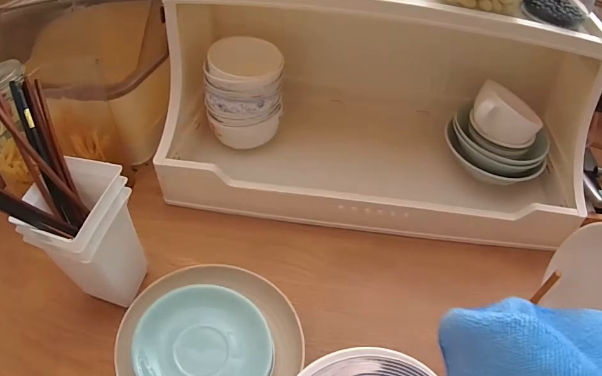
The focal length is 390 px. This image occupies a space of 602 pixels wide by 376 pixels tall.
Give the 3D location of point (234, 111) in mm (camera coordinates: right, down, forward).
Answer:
(-90, -102, 515)

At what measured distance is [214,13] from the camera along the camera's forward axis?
1.938 feet

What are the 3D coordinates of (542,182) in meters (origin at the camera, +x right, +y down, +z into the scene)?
(0.360, -0.010, 0.508)

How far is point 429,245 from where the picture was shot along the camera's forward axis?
1.491ft

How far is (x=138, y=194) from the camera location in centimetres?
54.7

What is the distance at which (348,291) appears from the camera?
41.9cm

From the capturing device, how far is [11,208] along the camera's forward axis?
28.5 cm

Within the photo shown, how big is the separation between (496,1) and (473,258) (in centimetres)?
31.2

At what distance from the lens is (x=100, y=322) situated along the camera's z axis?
15.36 inches

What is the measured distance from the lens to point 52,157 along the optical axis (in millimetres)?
348

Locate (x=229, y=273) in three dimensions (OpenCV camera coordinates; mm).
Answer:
(-78, 92, 413)

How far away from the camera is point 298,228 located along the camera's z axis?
48.9cm

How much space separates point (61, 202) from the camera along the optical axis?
0.36 metres
